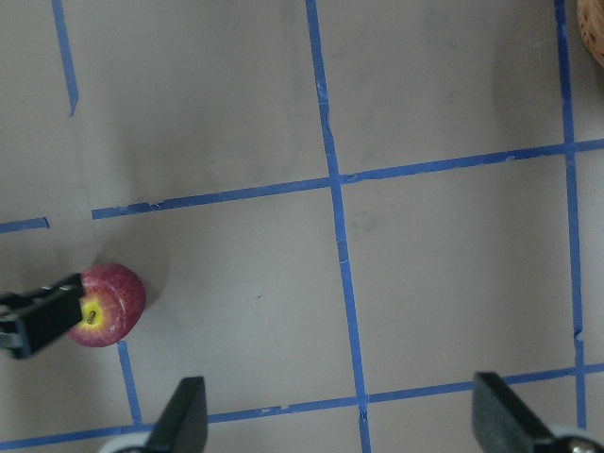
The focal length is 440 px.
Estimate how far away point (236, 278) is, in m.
0.457
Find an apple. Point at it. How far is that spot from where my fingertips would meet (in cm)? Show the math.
Where the fingertips would meet: at (336, 384), depth ≈ 16.0 cm
Apple: at (114, 301), depth ≈ 39.5 cm
Ahead = object depth - fingertip depth = 39.5 - 16.0 = 23.5 cm
Right of the fingertips ≈ -18.2 cm
Down from the fingertips ≈ 1.0 cm
Total distance = sqrt(ahead^2 + right^2 + down^2) = sqrt(23.5^2 + (-18.2)^2 + 1.0^2) = 29.7 cm
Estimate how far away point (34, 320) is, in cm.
29.3
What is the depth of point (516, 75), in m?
0.428
